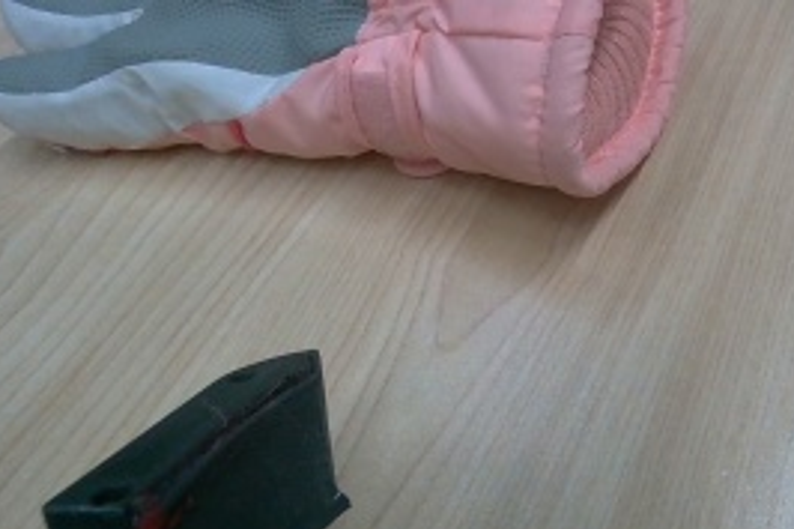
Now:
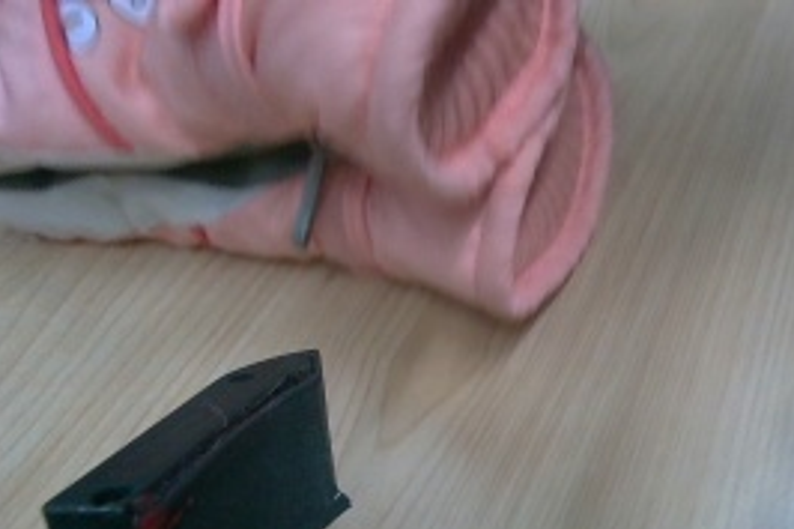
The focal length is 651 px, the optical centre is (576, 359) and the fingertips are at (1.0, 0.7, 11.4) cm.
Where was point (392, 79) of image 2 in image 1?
out of view
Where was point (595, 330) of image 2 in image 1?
[673, 223]
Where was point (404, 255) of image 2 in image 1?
[460, 136]
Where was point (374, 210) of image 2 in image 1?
[426, 86]
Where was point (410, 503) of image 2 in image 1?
[471, 413]
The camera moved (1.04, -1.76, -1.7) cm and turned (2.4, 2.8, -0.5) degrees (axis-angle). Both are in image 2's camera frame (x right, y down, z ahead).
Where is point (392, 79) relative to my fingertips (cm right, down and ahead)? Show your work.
Same point in image 1: out of view, so can't triangulate
Estimated depth ~ 12.9 cm
Right of the camera = (x - centre x) * depth / focal length = (392 - 576) * 12.9 / 651 = -3.6 cm
Down from the camera = (y - centre y) * depth / focal length = (79 - 359) * 12.9 / 651 = -5.5 cm
Offset = (right, down, depth) - fingertips = (-3.6, -5.5, 12.9) - (1.0, 0.7, 11.4) = (-4.6, -6.2, 1.5) cm
Between the fingers? no
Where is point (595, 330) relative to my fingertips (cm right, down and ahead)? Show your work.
Same point in image 1: (673, 223)
Lens distortion: small
With the camera's turn undone = (673, 223) rotated by (-2.4, -2.8, 0.5) degrees = (641, 253)
Disparity in y = 253 - 330 = -77 px
Pixels from centre = 253 - 359 = -106 px
Depth = (focal length * move down - pixels from centre * move ahead) / disparity = (651 * (-1.76) - (-106) * (-1.7)) / (-77) = (-1145.76 - 180.2) / (-77) = -1325.96 / (-77) = 17.2 cm
Right of the camera = (x - centre x) * depth / focal length = (595 - 576) * 17.2 / 651 = 0.5 cm
Down from the camera = (y - centre y) * depth / focal length = (330 - 359) * 17.2 / 651 = -0.8 cm
Offset = (right, down, depth) - fingertips = (0.5, -0.8, 17.2) - (1.0, 0.7, 11.4) = (-0.5, -1.5, 5.8) cm
Between the fingers? no
